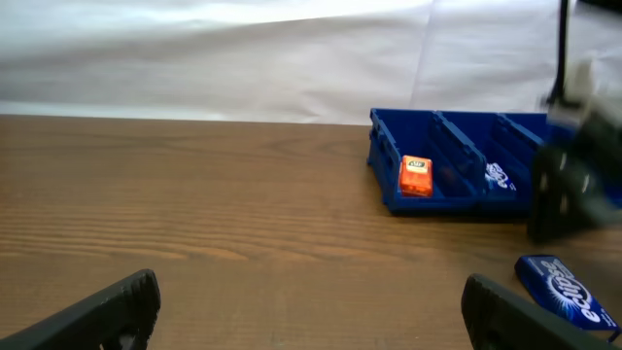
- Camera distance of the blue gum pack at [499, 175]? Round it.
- 16 in.
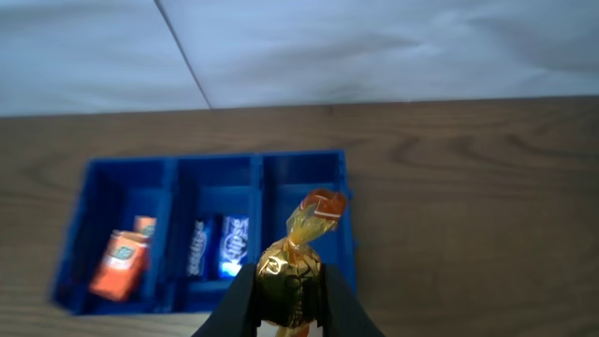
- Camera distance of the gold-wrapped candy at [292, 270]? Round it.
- 3 in.
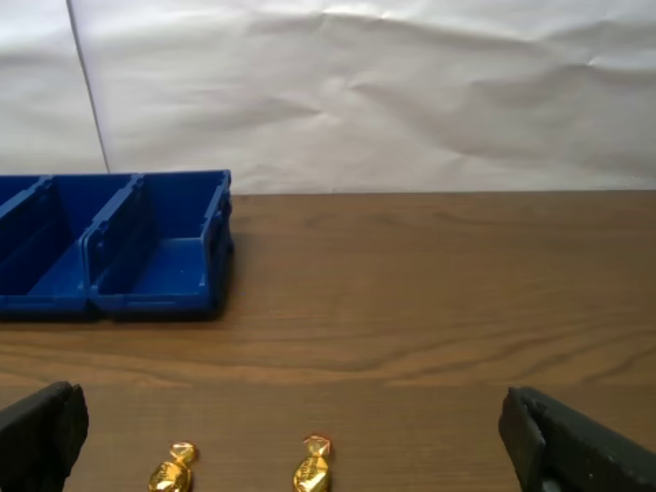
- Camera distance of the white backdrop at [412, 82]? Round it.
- 22 in.
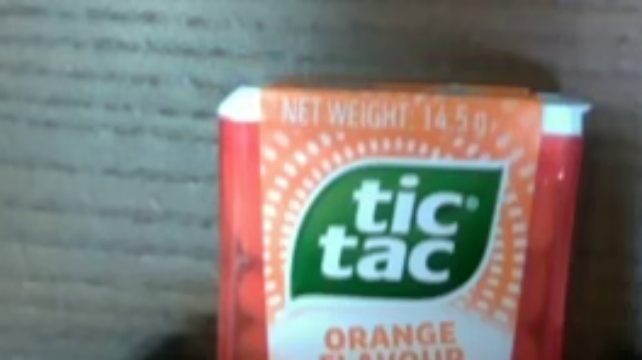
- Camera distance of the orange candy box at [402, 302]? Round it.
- 3 in.
